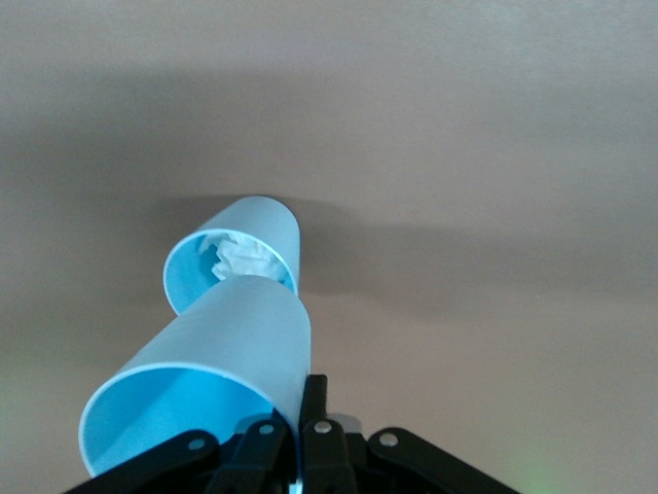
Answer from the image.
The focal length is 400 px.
Prompt: Check if the held cup at pixel (206, 382) is closer to camera than the standing cup at pixel (242, 257).
Response: yes

Prompt: Judging from the image, how far is the standing cup at pixel (242, 257) from the held cup at pixel (206, 382)? I need it in cm.
Response: about 8.3cm

Prompt: How far away does point (124, 118) sit from the point where this was shot? I need it in cm.
Response: about 25.9cm

Prompt: checking depth order, point (243, 416) or point (357, 262) nearer the camera?
Response: point (243, 416)

